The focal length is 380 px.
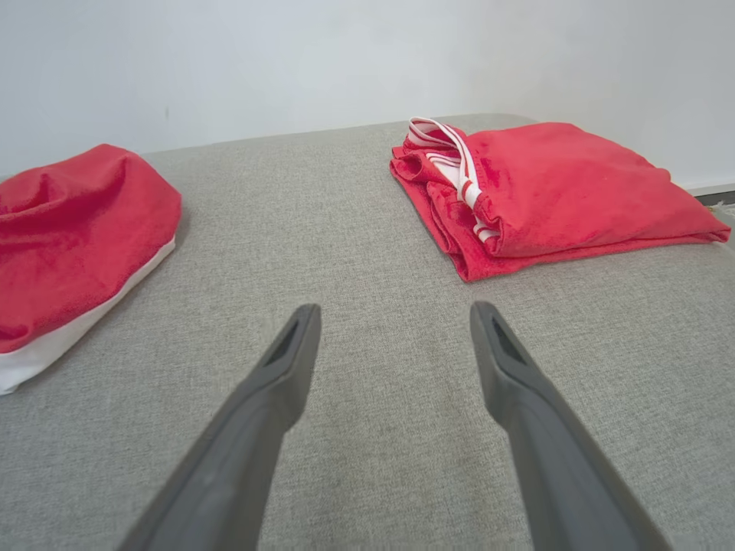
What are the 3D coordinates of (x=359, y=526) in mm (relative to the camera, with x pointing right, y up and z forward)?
(-3, -98, 139)

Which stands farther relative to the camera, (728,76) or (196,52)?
(728,76)

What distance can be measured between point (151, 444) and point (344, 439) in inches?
3.35

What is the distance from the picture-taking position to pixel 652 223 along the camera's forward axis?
22.5 cm

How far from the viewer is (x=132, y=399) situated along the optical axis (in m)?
0.184

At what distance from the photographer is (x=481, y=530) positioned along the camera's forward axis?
0.133 m

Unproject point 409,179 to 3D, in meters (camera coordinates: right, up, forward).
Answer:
(0.033, 0.074, 0.292)

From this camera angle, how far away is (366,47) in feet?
1.886

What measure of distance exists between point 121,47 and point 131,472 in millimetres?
587

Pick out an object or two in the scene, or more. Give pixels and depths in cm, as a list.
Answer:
- garment [32, 229]: 21.7 cm

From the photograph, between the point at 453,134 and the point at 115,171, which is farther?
the point at 453,134

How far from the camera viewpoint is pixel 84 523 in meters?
0.149

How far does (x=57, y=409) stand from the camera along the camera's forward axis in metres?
0.184

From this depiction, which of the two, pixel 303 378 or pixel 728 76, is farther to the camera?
pixel 728 76

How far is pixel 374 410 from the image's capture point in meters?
0.169

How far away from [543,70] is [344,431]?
682 mm

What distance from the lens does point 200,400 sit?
18.1cm

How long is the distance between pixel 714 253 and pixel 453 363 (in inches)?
8.15
